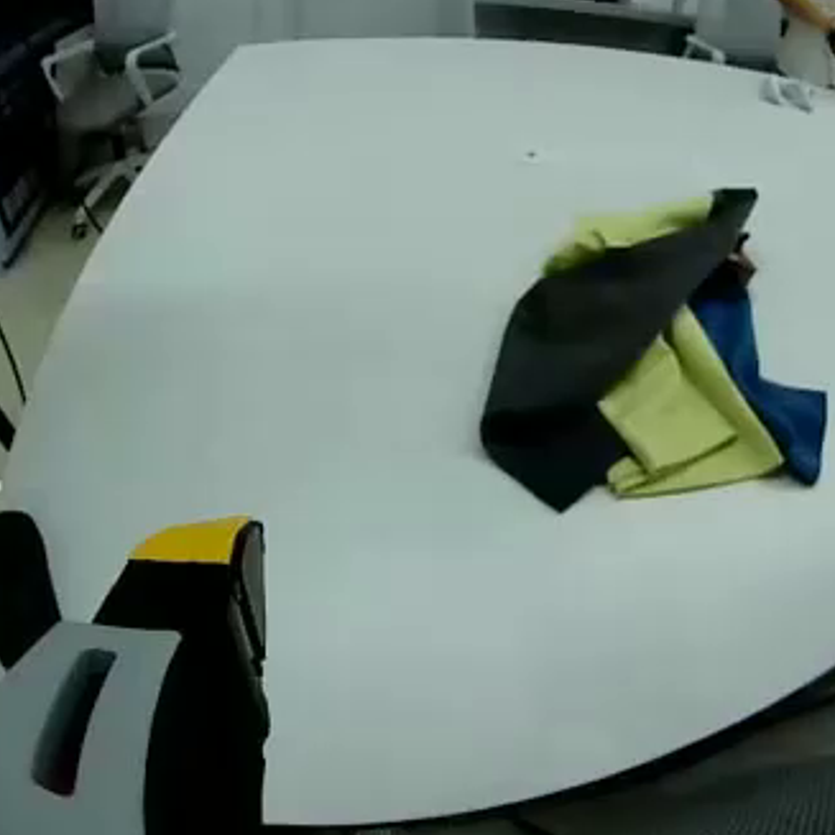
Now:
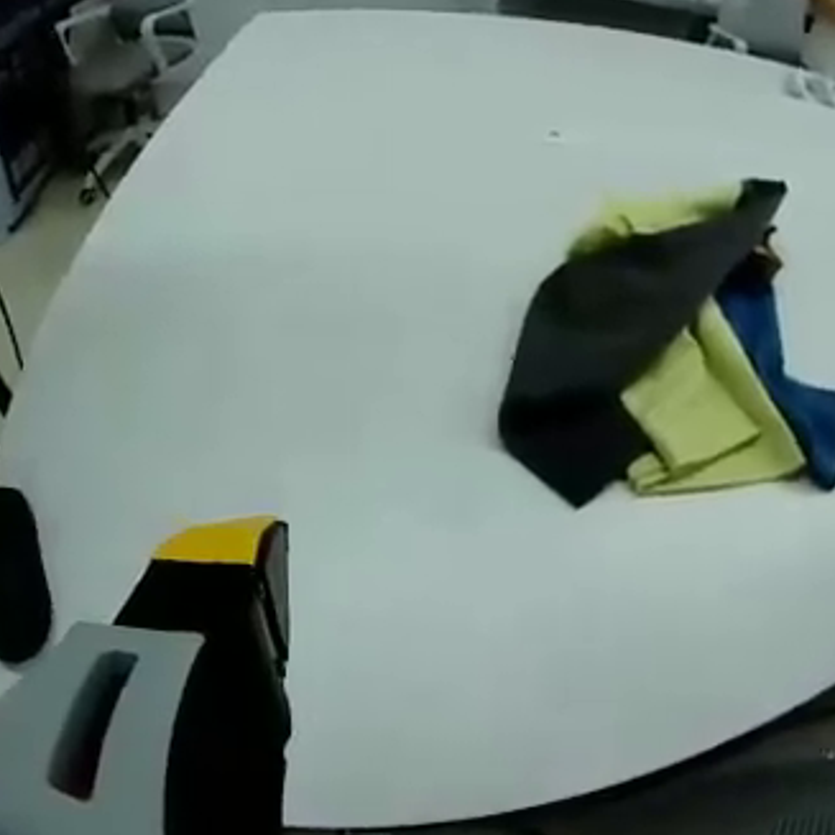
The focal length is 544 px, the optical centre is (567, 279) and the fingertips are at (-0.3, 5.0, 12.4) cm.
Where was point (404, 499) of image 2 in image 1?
[390, 510]
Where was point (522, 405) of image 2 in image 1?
[503, 417]
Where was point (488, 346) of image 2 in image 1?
[469, 362]
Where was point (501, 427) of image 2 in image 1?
[483, 439]
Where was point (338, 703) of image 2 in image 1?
[324, 708]
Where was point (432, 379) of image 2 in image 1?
[416, 396]
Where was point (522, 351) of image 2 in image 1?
[501, 365]
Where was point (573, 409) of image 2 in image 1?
[552, 419]
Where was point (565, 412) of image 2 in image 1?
[545, 422]
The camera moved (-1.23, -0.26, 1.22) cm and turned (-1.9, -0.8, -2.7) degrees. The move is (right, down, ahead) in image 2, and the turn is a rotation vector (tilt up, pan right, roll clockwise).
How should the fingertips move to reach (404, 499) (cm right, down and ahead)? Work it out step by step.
In image 1: (390, 510)
Lens distortion: too large to triangulate
Estimated depth ≈ 25.7 cm
Right of the camera ≈ -8.5 cm
Down from the camera ≈ 11.4 cm
Offset = (right, down, depth) − fingertips = (-8.5, 11.4, 25.7) − (-0.3, 5.0, 12.4) = (-8.2, 6.4, 13.3) cm
Is that point where the fingertips would close? no
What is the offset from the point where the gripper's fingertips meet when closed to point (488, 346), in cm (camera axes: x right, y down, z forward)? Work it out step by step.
In image 1: (469, 362)
Lens distortion: too large to triangulate
Estimated depth ≈ 35.2 cm
Right of the camera = (x − centre x) × depth ÷ focal length = (488 − 567) × 35.2 ÷ 544 = -5.1 cm
Down from the camera = (y − centre y) × depth ÷ focal length = (346 − 279) × 35.2 ÷ 544 = 4.3 cm
Offset = (right, down, depth) − fingertips = (-5.1, 4.3, 35.2) − (-0.3, 5.0, 12.4) = (-4.8, -0.7, 22.8) cm
Is that point where the fingertips would close? no
